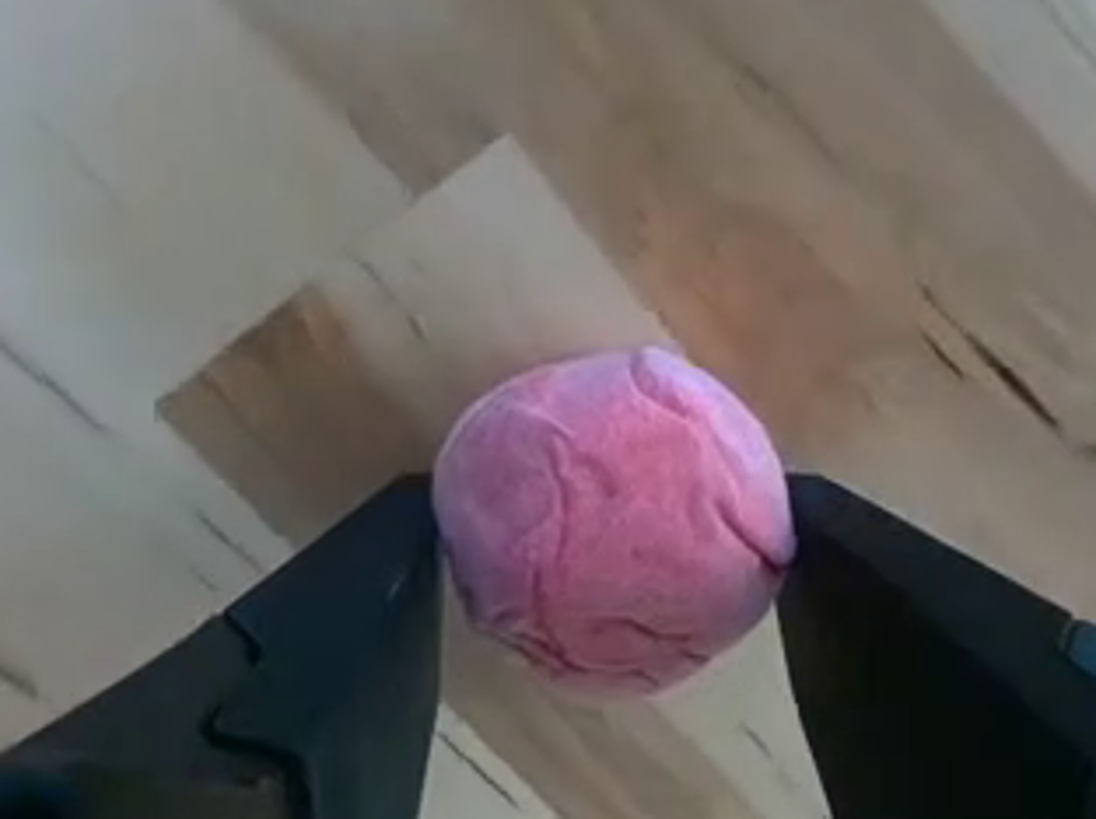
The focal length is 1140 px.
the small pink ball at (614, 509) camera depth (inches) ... 3.7
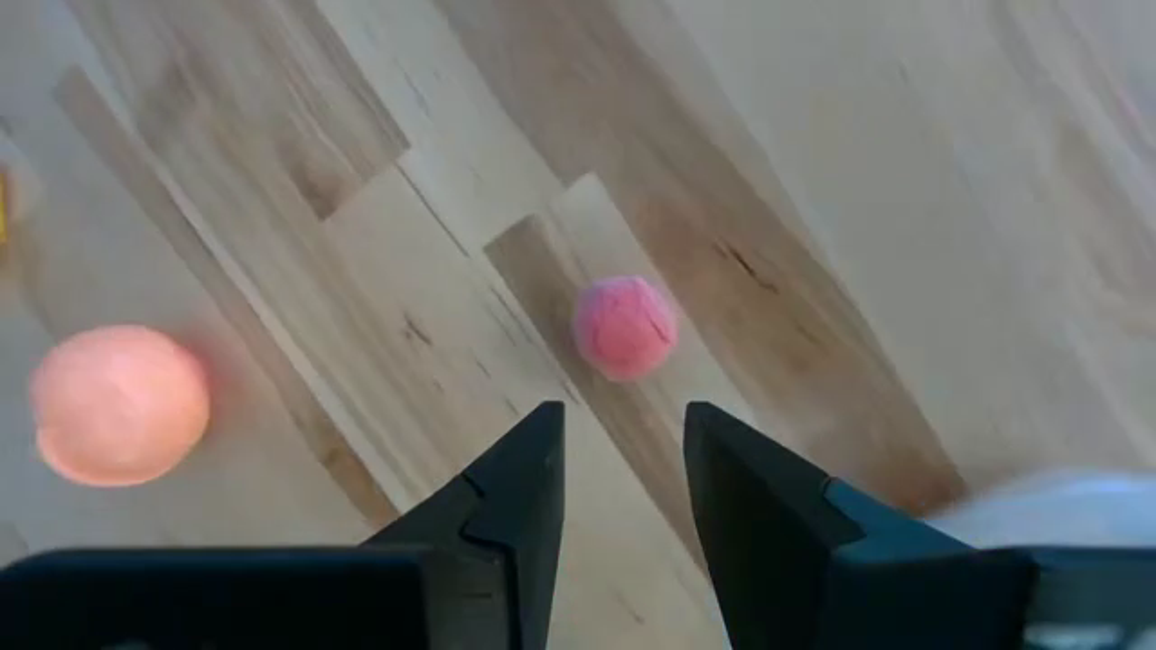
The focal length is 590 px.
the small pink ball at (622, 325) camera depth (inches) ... 6.8
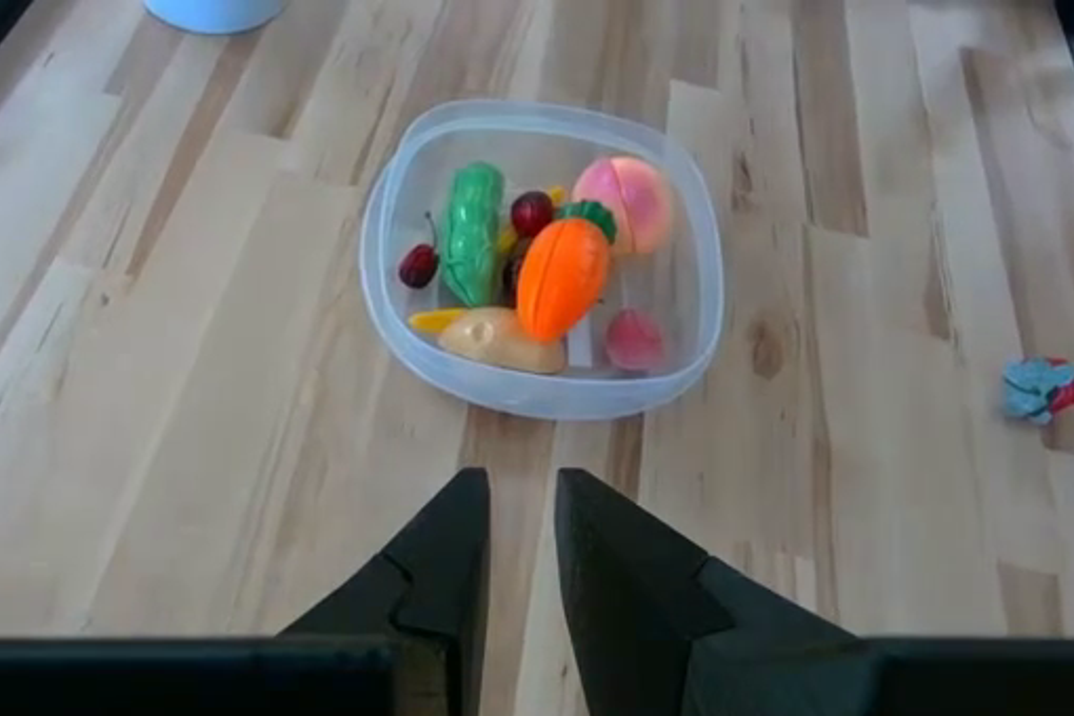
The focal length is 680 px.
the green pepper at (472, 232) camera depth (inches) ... 13.2
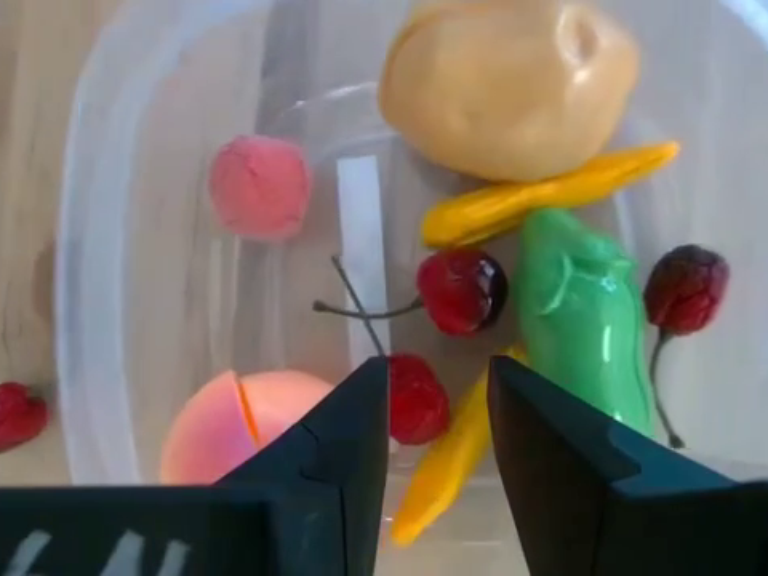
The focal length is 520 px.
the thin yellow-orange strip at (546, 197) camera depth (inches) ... 5.3
